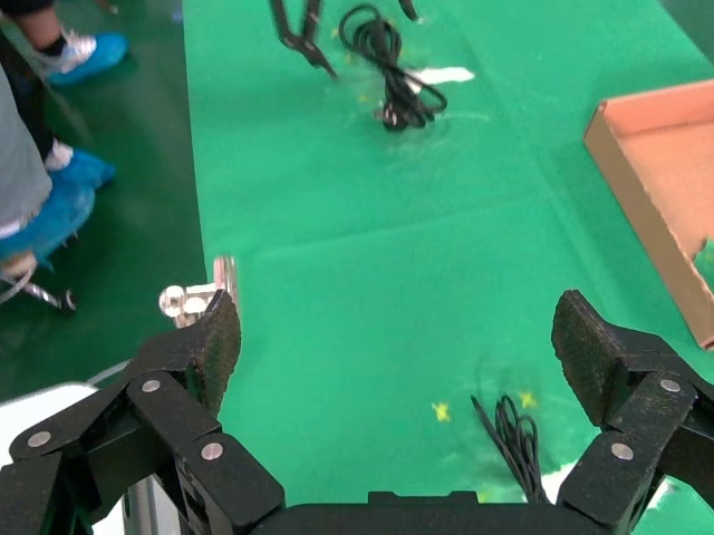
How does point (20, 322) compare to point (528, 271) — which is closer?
point (528, 271)

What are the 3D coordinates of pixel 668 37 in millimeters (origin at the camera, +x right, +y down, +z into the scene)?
(379, -280, 584)

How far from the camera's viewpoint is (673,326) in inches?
15.81

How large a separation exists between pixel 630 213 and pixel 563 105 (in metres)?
0.154

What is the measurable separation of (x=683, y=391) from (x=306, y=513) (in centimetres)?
7.6

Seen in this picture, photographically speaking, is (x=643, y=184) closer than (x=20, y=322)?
Yes

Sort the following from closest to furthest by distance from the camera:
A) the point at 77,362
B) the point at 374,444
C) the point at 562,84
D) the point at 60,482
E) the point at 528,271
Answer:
the point at 60,482 → the point at 374,444 → the point at 528,271 → the point at 562,84 → the point at 77,362

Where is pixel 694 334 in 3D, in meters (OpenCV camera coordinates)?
(0.278, 0.056, 0.395)

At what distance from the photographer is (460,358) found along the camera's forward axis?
1.291 feet

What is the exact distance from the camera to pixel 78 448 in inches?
3.42

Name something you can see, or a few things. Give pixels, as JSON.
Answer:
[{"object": "thin bundled black cable", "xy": [520, 440]}]

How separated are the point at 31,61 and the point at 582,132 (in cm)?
173.8

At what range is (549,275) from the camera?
1.405 feet

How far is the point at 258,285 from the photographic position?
0.435 meters

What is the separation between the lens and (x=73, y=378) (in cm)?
110.3

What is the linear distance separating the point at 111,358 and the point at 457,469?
1.008 meters

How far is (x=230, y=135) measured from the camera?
0.527 metres

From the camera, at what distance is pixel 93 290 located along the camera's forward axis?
121.6 centimetres
